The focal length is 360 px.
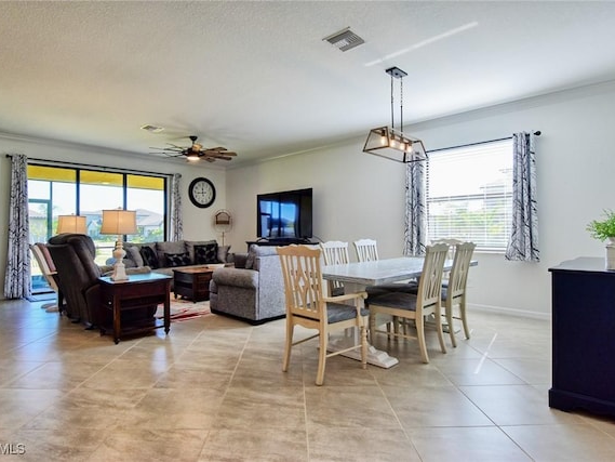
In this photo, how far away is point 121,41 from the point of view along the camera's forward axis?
2.99m

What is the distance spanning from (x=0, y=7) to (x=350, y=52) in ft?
8.76

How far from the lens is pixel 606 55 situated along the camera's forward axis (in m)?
3.47

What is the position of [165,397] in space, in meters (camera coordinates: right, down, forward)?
(-0.93, 1.09, 2.37)

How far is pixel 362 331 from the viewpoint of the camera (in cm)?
293

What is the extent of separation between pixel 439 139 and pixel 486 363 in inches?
134

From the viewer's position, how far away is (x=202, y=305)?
5.27 metres

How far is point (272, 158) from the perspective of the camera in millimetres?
7808

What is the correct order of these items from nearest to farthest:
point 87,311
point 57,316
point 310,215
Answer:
point 87,311, point 57,316, point 310,215

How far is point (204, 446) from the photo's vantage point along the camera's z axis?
1.84 meters

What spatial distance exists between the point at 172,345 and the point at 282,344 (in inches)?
41.6

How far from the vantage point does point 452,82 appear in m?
4.00

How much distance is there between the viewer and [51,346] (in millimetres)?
3378

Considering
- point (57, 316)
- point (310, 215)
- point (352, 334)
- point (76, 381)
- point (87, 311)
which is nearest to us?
point (76, 381)

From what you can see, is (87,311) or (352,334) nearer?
(352,334)

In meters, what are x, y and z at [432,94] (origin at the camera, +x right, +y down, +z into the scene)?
(1.47, -1.61, 4.35)

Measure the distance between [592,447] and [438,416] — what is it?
72cm

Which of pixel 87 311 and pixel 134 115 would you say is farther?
pixel 134 115

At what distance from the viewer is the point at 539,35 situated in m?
3.05

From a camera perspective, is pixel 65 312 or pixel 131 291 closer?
pixel 131 291

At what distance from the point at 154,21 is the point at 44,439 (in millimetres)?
2821

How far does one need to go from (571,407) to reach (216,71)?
12.7 ft

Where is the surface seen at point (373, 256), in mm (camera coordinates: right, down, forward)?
(822, 324, 4603)
